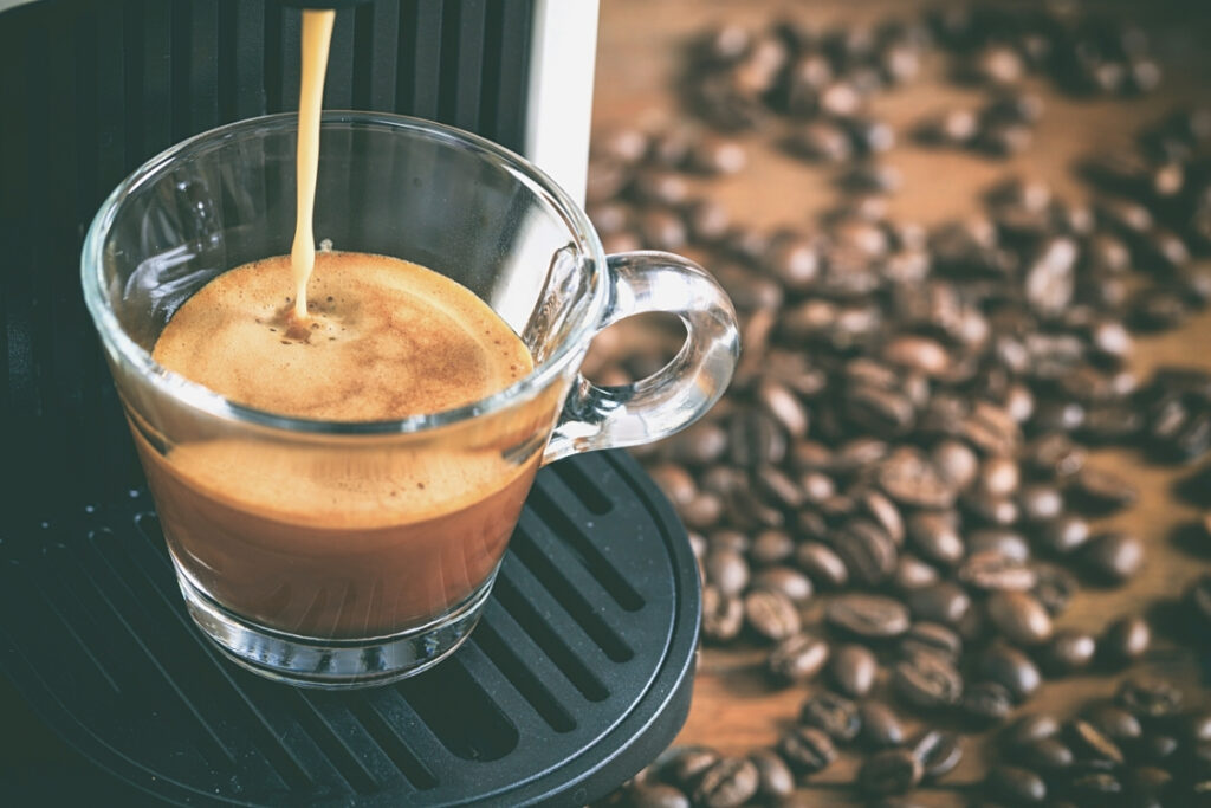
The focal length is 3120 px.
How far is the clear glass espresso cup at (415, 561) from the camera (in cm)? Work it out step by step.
Edges: (89, 315), (738, 319)
Real size ≈ 8.2 cm
Apparent size = sqrt((738 - 89)^2 + (319 - 315)^2) = 649 px
Distance = focal length * real size / apparent size = 3120 * 8.2 / 649 = 39.4 cm
